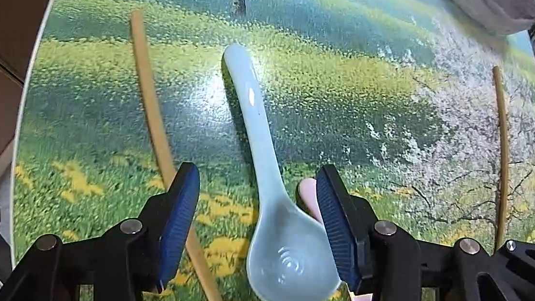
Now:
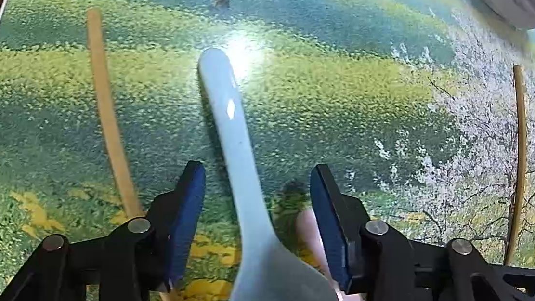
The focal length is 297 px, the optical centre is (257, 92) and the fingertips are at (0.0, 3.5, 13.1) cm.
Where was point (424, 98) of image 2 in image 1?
[408, 91]
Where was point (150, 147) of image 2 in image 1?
[183, 121]
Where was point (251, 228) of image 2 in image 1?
[266, 187]
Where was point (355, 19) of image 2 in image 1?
[347, 25]
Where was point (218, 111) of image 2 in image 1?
[240, 94]
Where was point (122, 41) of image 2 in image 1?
[160, 38]
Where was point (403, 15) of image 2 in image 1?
[388, 23]
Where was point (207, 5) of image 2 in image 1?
[228, 12]
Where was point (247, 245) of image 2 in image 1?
[264, 206]
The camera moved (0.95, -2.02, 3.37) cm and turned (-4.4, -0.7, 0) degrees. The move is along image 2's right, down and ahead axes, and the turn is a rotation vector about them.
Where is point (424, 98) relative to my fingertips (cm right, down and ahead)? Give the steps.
In image 1: (408, 91)
Lens distortion: large, but it mostly cancels out here
Without the rotation = (408, 91) rotated by (4.4, 0.7, 0) degrees = (413, 68)
Parallax in y = 68 − 98 = -30 px
Pixels from centre = 68 − 92 = -24 px
Depth = (focal length × move down − pixels from centre × move ahead) ÷ parallax = (297 × (-2.02) − (-24) × 3.37) ÷ (-30) = (-599.94 − (-80.88)) ÷ (-30) = -519.06 ÷ (-30) = 17.3 cm
Right of the camera ≈ 10.9 cm
Down from the camera ≈ 0.4 cm
From the fingertips = (right, down, depth) − fingertips = (10.9, 0.4, 17.3) − (0.0, 3.5, 13.1) = (10.9, -3.1, 4.2) cm
If I closed now, would that point be between the fingertips? no
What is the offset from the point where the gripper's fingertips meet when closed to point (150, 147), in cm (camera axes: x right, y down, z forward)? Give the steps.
In image 1: (183, 121)
Lens distortion: small
Without the rotation = (183, 121) rotated by (4.4, 0.7, 0) degrees = (187, 98)
Parallax in y = 98 − 147 = -49 px
Pixels from centre = 98 − 92 = 6 px
Depth = (focal length × move down − pixels from centre × move ahead) ÷ parallax = (297 × (-2.02) − 6 × 3.37) ÷ (-49) = (-599.94 − 20.22) ÷ (-49) = -620.16 ÷ (-49) = 12.7 cm
Right of the camera ≈ -4.9 cm
Down from the camera ≈ 2.5 cm
From the fingertips = (right, down, depth) − fingertips = (-4.9, 2.5, 12.7) − (0.0, 3.5, 13.1) = (-4.9, -1.0, -0.4) cm
If I closed now, would that point be between the fingertips? maybe
